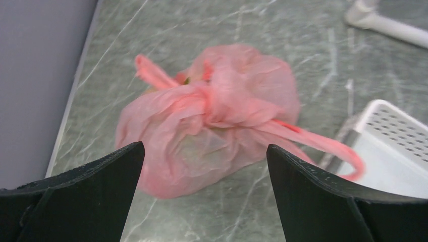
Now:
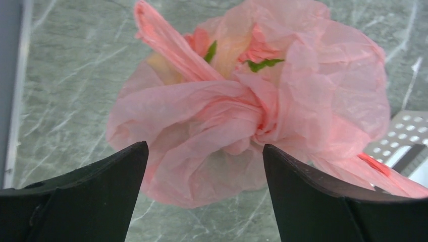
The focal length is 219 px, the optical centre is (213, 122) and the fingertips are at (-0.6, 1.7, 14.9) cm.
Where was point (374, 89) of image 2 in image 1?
[284, 84]
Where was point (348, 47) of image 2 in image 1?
[264, 65]
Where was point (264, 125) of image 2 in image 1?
[208, 107]
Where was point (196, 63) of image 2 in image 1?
[169, 83]
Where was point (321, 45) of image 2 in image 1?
[246, 65]
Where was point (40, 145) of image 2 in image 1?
[69, 164]
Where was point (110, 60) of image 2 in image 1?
[123, 101]
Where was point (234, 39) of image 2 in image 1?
[199, 73]
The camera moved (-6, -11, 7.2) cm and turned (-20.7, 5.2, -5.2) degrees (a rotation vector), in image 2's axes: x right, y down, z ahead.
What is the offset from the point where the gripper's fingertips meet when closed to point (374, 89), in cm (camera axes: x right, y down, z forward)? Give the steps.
Same point in image 1: (284, 84)
Lens distortion: small
With the camera's turn undone = (284, 84) rotated by (20.7, -5.2, 5.2) degrees = (278, 2)
Shift in x = 278 − 374 = -96 px
Pixels from centre = 278 − 213 = 65 px
Depth = (focal length × move right − pixels from centre × move ahead) / shift = (219 × (-6) − 65 × 7.2) / (-96) = (-1314 − 468) / (-96) = -1782 / (-96) = 18.6 cm
Right of the camera ≈ 14.0 cm
Down from the camera ≈ -2.8 cm
Offset = (right, down, depth) − fingertips = (14.0, -2.8, 18.6) − (-0.6, 1.7, 14.9) = (14.6, -4.5, 3.7) cm
Is that point where the fingertips would close? no
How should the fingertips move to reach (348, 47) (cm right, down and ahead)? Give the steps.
Same point in image 1: (264, 65)
Lens distortion: small
With the camera's turn undone = (264, 65) rotated by (20.7, -5.2, 5.2) degrees = (260, -25)
Shift in x = 260 − 348 = -88 px
Pixels from centre = 260 − 213 = 47 px
Depth = (focal length × move right − pixels from centre × move ahead) / shift = (219 × (-6) − 47 × 7.2) / (-88) = (-1314 − 338.4) / (-88) = -1652.4 / (-88) = 18.8 cm
Right of the camera ≈ 11.8 cm
Down from the camera ≈ -6.5 cm
Offset = (right, down, depth) − fingertips = (11.8, -6.5, 18.8) − (-0.6, 1.7, 14.9) = (12.4, -8.2, 3.9) cm
Is that point where the fingertips would close? no
